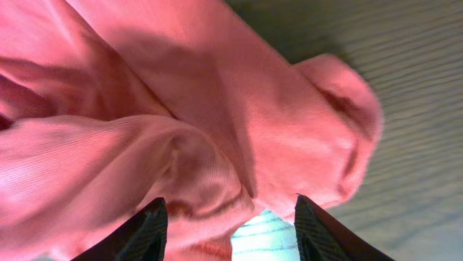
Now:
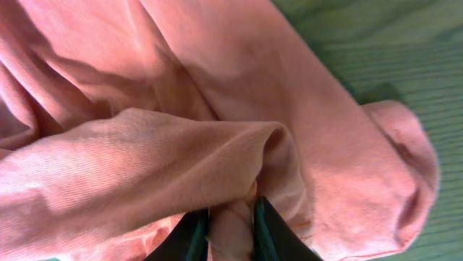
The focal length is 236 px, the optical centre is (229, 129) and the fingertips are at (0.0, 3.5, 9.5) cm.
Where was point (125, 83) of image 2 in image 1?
[65, 73]
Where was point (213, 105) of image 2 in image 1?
[148, 83]
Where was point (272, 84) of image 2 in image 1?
[203, 54]
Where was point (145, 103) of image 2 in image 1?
[88, 90]
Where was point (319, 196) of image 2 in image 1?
[262, 158]
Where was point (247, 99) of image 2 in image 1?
[179, 73]
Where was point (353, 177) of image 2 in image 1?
[292, 136]
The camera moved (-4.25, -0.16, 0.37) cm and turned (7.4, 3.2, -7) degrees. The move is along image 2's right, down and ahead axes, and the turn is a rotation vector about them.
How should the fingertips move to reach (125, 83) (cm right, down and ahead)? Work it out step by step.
Match in image 1: (65, 73)
Lens distortion: small
With the camera's turn undone = (65, 73) rotated by (-7.4, -3.2, 7) degrees = (56, 82)
Parallax in x = 56 − 125 = -69 px
Pixels from centre = 56 − 229 = -173 px
Depth = (focal length × move right − pixels from centre × move ahead) / parallax = (236 × (-4.25) − (-173) × 0.37) / (-69) = (-1003 − (-64.01)) / (-69) = -938.99 / (-69) = 13.6 cm
Right of the camera = (x − centre x) × depth / focal length = (125 − 229) × 13.6 / 236 = -6.0 cm
Down from the camera = (y − centre y) × depth / focal length = (83 − 129) × 13.6 / 236 = -2.7 cm
Offset = (right, down, depth) − fingertips = (-6.0, -2.7, 13.6) − (0.0, 3.5, 9.5) = (-6.0, -6.2, 4.1) cm
Is that point where the fingertips would close? no
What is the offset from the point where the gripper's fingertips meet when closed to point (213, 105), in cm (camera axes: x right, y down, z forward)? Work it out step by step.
Match in image 1: (148, 83)
Lens distortion: small
With the camera's turn undone = (148, 83) rotated by (-7.4, -3.2, 7) degrees = (139, 103)
Parallax in x = 139 − 213 = -74 px
Pixels from centre = 139 − 229 = -90 px
Depth = (focal length × move right − pixels from centre × move ahead) / parallax = (236 × (-4.25) − (-90) × 0.37) / (-74) = (-1003 − (-33.3)) / (-74) = -969.7 / (-74) = 13.1 cm
Right of the camera = (x − centre x) × depth / focal length = (213 − 229) × 13.1 / 236 = -0.9 cm
Down from the camera = (y − centre y) × depth / focal length = (105 − 129) × 13.1 / 236 = -1.3 cm
Offset = (right, down, depth) − fingertips = (-0.9, -1.3, 13.1) − (0.0, 3.5, 9.5) = (-0.9, -4.8, 3.6) cm
Is that point where the fingertips would close? no
